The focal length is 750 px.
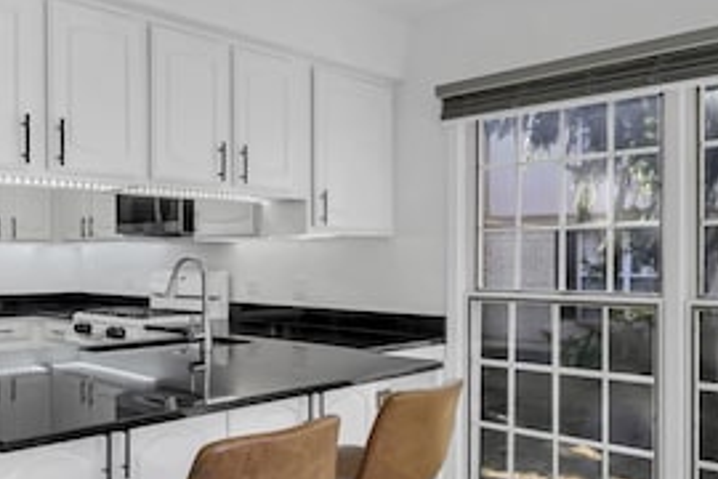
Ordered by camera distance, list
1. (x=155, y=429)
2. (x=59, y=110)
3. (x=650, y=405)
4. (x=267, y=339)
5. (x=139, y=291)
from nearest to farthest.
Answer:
1. (x=155, y=429)
2. (x=59, y=110)
3. (x=650, y=405)
4. (x=267, y=339)
5. (x=139, y=291)

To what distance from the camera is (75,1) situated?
2.54 metres

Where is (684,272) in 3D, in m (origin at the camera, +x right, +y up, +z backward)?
(1.24, -0.13, -2.94)

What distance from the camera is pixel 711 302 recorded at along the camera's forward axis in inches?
114

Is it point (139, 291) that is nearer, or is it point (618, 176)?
point (618, 176)

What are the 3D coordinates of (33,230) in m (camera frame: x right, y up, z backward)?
(-1.63, 0.04, -3.63)

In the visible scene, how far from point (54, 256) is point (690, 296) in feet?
14.8

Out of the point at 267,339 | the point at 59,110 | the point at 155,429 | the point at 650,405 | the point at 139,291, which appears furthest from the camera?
the point at 139,291

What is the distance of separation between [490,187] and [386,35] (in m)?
0.91

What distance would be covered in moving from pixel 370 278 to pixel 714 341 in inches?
64.6

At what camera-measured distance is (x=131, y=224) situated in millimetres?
4184

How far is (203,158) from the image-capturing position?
299 centimetres

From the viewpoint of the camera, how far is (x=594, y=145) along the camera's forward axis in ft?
10.7

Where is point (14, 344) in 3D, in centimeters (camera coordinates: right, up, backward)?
(-234, -72, -488)

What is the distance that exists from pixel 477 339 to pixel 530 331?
0.92 feet

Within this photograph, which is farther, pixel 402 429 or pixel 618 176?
pixel 618 176

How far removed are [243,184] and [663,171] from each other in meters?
1.68

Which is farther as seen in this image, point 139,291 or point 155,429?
point 139,291

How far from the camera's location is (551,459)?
10.9 ft

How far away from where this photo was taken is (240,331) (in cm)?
429

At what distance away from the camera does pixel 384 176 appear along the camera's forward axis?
3806mm

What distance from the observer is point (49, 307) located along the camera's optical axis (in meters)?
5.53

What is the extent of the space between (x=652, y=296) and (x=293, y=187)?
1569 mm
